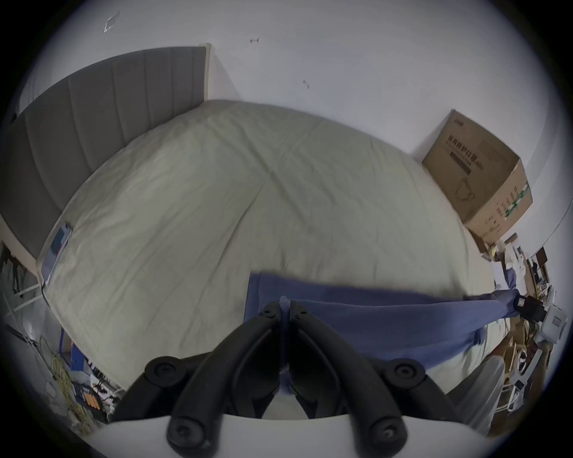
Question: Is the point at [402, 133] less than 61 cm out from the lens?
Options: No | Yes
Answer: No

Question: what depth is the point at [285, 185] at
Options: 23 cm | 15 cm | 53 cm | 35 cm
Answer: 35 cm

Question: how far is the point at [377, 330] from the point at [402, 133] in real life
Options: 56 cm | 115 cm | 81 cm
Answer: 115 cm

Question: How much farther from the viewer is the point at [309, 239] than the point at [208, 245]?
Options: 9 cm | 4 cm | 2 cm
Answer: 4 cm

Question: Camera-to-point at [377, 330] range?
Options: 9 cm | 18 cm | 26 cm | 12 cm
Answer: 18 cm

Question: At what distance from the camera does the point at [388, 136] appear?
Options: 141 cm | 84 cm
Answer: 84 cm

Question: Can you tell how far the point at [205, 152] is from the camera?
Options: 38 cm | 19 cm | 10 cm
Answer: 38 cm

